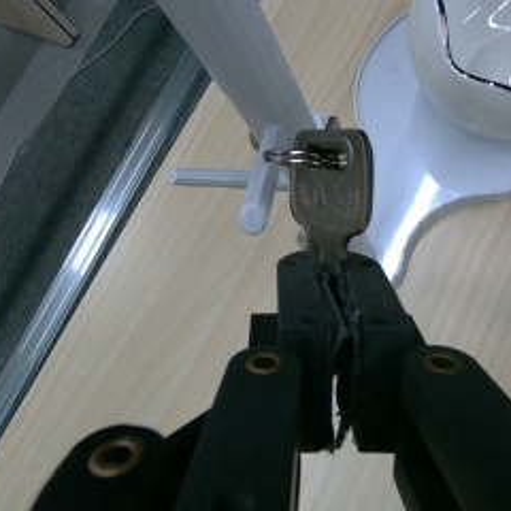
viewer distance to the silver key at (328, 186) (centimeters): 10.8
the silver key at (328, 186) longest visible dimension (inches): 1.2
